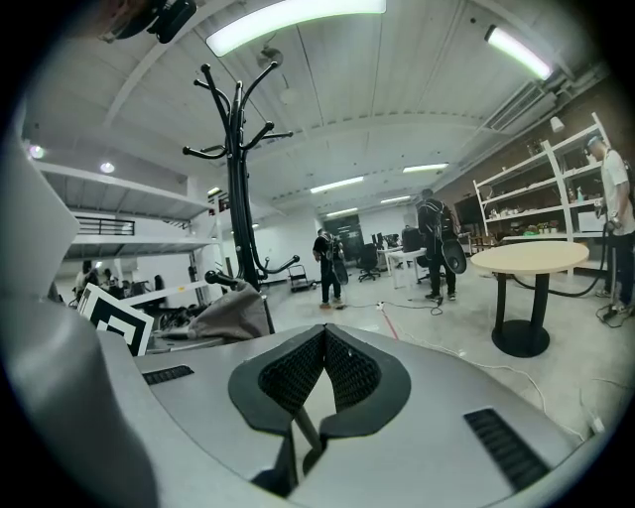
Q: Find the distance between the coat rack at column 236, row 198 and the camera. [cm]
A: 33cm
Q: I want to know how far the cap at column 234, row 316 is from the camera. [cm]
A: 20cm
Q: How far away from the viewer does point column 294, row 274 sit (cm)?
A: 463cm
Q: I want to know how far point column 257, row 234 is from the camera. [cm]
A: 490cm
